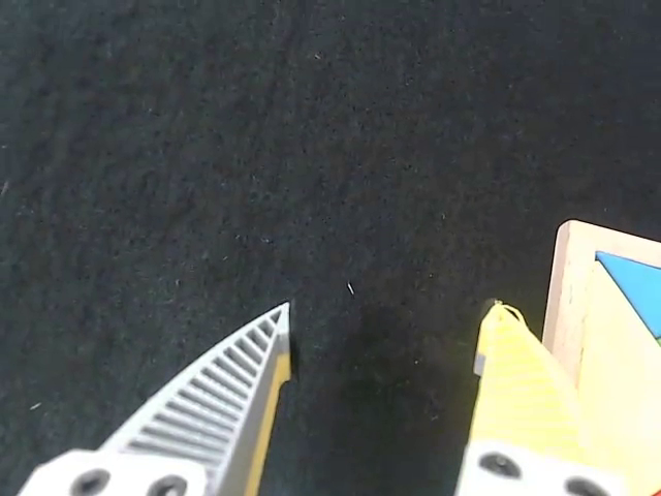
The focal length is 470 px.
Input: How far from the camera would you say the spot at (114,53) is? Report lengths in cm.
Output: 19.4 cm
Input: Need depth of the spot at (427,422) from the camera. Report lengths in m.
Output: 0.158 m
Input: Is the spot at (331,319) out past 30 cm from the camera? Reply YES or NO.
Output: NO
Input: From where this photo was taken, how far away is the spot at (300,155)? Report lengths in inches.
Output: 7.2 in
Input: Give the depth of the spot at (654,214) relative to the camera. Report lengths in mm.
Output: 181 mm
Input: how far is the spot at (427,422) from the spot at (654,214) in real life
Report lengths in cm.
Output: 11.9 cm
